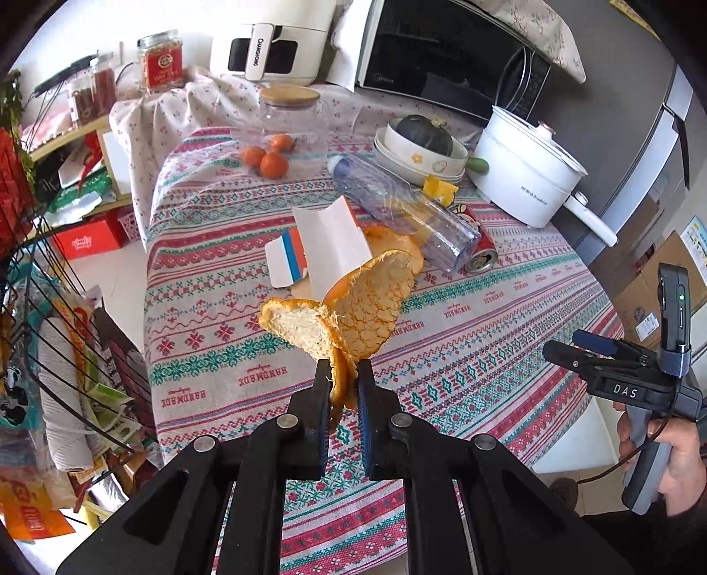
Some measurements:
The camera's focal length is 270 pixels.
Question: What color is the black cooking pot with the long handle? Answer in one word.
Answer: White

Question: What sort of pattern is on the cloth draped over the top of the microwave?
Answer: Small floral print

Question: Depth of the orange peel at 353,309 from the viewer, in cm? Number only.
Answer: 12.1

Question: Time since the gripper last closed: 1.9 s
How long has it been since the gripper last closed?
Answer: 1.9 s

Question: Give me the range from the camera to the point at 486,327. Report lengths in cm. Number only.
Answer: 27.7

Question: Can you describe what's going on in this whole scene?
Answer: A black gripper is holding a piece of orange peel over a table covered with a colorful cloth. An empty-looking plastic bottle, a small open box, a can, bowls and a pot sit on the table, with a microwave behind them. A person's hand holds another black device on the right.

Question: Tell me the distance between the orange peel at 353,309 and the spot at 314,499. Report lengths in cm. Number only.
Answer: 14.5

